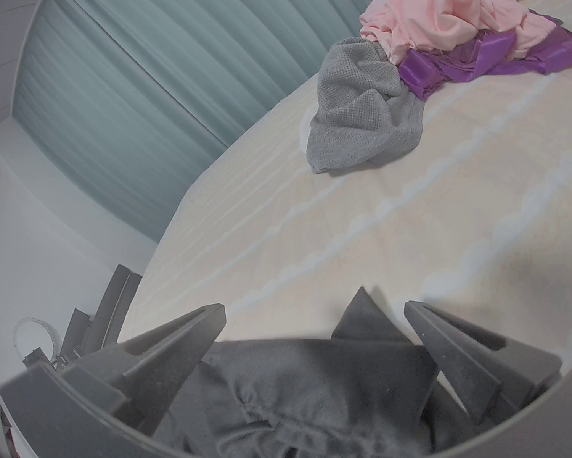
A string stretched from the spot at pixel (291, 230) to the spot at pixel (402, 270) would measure 5 inches.
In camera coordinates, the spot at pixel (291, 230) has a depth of 9 inches.
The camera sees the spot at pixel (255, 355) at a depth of 6 inches.
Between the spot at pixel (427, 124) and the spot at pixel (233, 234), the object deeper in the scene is the spot at pixel (233, 234).
